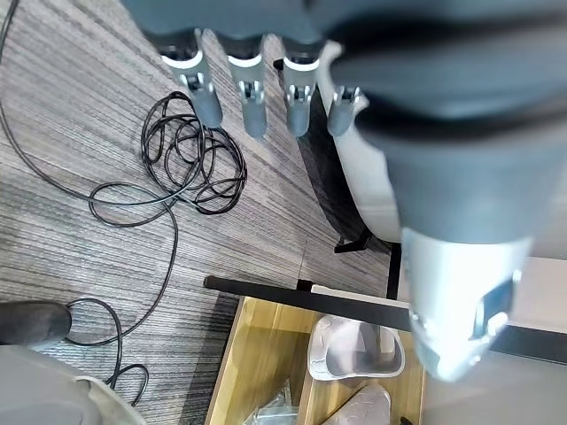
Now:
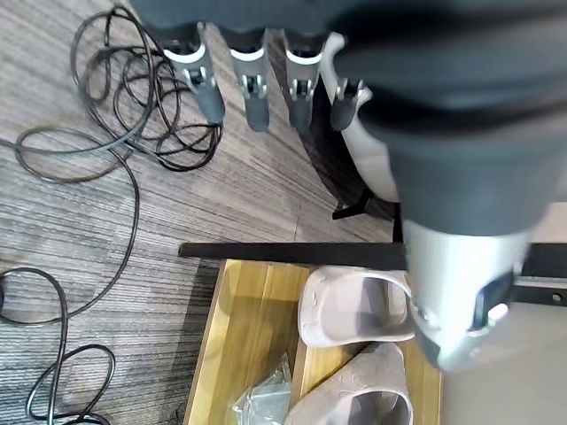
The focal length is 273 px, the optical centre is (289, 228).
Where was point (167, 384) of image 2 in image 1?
[185, 400]
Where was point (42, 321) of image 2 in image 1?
[96, 342]
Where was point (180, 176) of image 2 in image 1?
[210, 218]
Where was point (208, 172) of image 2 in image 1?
[232, 214]
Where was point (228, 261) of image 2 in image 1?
[246, 298]
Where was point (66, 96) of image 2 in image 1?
[130, 157]
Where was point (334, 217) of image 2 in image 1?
[336, 251]
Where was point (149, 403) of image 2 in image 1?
[169, 416]
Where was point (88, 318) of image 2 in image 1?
[129, 340]
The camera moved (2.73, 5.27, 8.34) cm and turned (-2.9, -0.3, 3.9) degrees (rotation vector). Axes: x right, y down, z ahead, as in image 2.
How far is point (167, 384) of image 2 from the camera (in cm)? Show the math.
Match in image 1: (185, 400)
Lens distortion: small
Corrected for the turn = (185, 400) rotated by (2.9, 0.3, -3.9) degrees = (201, 387)
Parallax in x = 201 - 167 = 34 px
Pixels from centre = 201 - 289 = -88 px
Depth = (focal length × move right - pixels from centre × move ahead) / parallax = (273 × 2.73 - (-88) × 8.34) / 34 = (745.29 - (-733.92)) / 34 = 1479.21 / 34 = 43.5 cm
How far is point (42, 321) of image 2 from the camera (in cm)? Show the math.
Match in image 1: (96, 342)
Lens distortion: small
Corrected for the turn = (96, 342) rotated by (2.9, 0.3, -3.9) degrees = (110, 338)
Parallax in x = 110 - 42 = 68 px
Pixels from centre = 110 - 289 = -179 px
Depth = (focal length × move right - pixels from centre × move ahead) / parallax = (273 × 2.73 - (-179) × 8.34) / 68 = (745.29 - (-1492.86)) / 68 = 2238.15 / 68 = 32.9 cm
